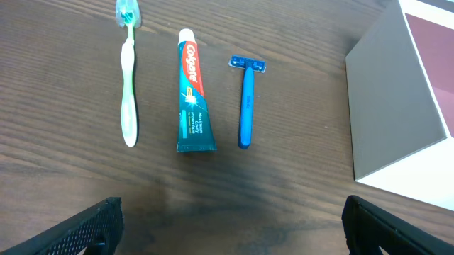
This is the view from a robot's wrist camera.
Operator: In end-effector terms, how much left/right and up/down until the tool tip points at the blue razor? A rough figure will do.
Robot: Right: 0.03 metres, up: 0.02 metres
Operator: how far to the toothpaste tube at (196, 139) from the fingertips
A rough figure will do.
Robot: 0.11 metres
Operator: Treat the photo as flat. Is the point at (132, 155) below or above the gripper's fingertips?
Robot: Above
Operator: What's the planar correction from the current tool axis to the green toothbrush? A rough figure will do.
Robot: Left: 0.11 metres, up: 0.08 metres
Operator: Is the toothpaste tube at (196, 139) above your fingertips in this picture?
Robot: Yes
